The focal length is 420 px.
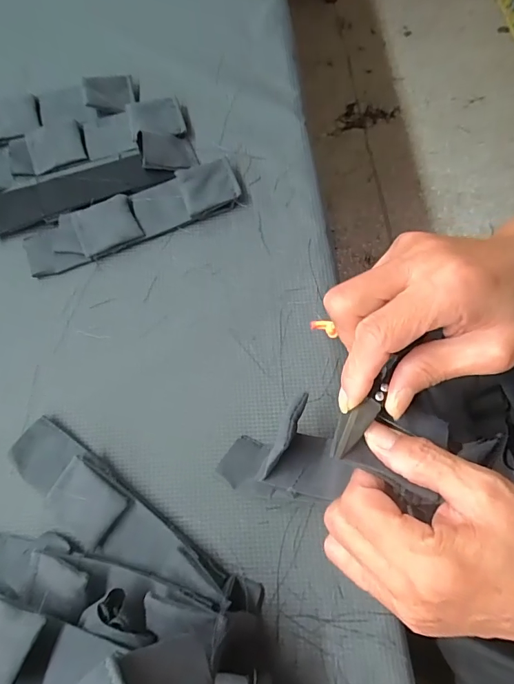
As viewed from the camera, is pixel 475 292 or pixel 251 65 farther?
pixel 251 65

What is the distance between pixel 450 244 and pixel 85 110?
39.3 cm

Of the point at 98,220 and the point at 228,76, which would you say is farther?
the point at 228,76

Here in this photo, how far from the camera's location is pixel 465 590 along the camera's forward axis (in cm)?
15.4

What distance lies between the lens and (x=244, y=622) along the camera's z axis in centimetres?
27.2

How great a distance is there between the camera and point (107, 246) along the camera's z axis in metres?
0.37

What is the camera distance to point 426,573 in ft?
0.51

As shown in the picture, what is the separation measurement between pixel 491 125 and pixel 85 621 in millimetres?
1619

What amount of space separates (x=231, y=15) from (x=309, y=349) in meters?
0.43

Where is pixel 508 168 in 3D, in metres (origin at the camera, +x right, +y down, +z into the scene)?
(0.771, -0.531, 1.277)

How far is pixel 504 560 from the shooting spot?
0.15m

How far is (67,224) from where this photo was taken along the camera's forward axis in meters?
0.38

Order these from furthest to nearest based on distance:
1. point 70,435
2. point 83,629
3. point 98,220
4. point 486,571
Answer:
point 98,220
point 70,435
point 83,629
point 486,571

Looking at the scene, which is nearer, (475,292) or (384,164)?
(475,292)

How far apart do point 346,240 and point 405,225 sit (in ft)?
0.63

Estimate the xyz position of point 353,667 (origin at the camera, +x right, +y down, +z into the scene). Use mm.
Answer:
(63, 214, 273)

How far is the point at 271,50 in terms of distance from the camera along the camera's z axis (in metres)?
0.44

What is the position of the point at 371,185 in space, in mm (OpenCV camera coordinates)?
(371, -507, 1348)

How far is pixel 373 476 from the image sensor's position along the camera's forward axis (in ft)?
0.62

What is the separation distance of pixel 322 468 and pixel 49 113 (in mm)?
429

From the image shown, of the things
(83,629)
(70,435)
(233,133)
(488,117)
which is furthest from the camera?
(488,117)

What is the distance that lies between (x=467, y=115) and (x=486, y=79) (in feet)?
0.48

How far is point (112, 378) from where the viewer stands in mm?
336
